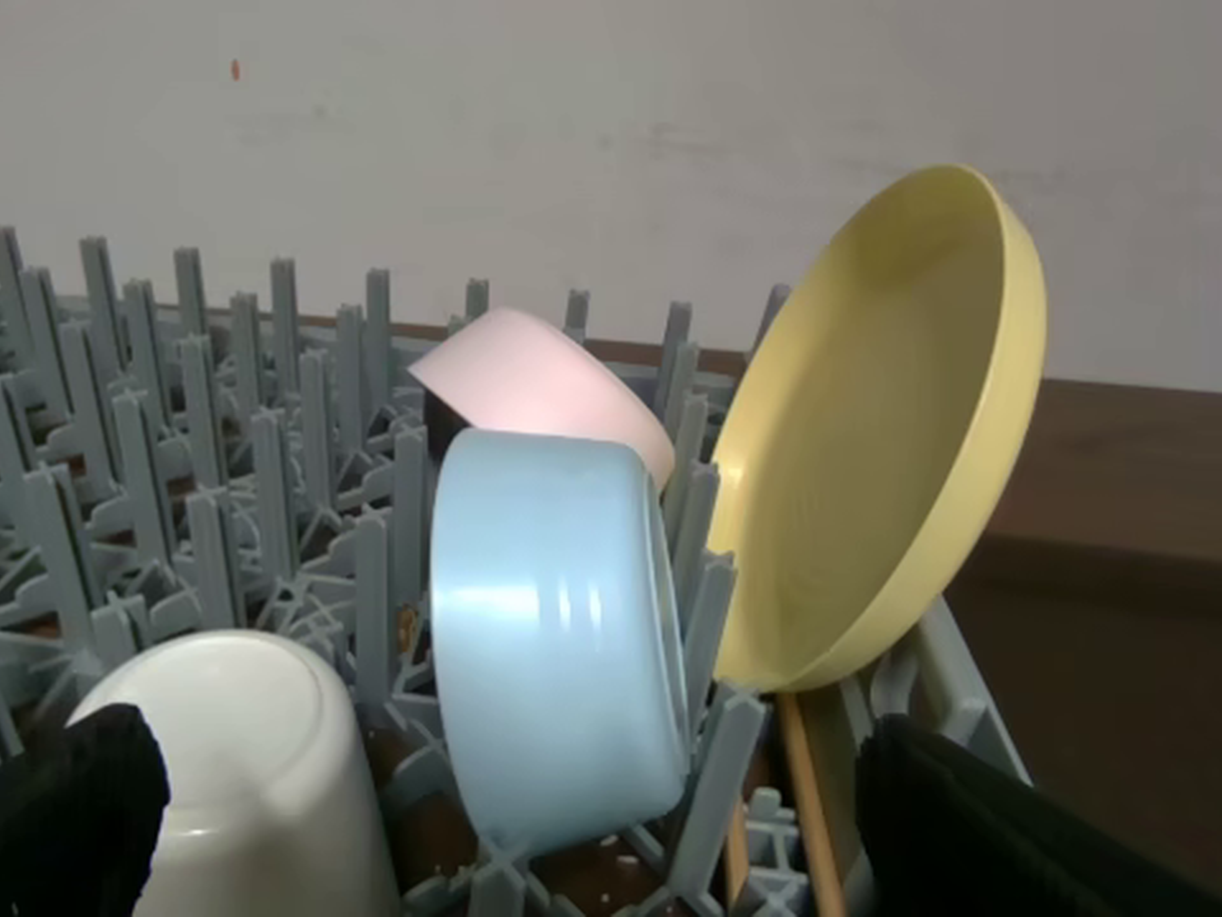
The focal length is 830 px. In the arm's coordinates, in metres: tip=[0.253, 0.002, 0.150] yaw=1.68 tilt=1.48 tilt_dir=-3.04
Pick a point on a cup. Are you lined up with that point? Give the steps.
Cup: at (238, 767)
Spot straight below the gripper: below the image
Offset right in the image ≈ -0.045 m
Offset up in the image ≈ 0.037 m
Image right, in the arm's axes = (cos(yaw), sin(yaw)) = (cos(1.68), sin(1.68)) = (-0.109, 0.994)
Image up, in the arm's axes = (-sin(yaw), cos(yaw)) = (-0.994, -0.109)
Move = offset right × image right + offset up × image up = -0.045 × (-0.109, 0.994) + 0.037 × (-0.994, -0.109) = (-0.032, -0.049) m
Goal = tip + move = (0.253, 0.002) + (-0.032, -0.049) = (0.221, -0.047) m
Distance to move = √((-0.032)² + (-0.049)²) = 0.059 m
Lined up (within 0.02 m)? 0.059 ≥ 0.02, so no
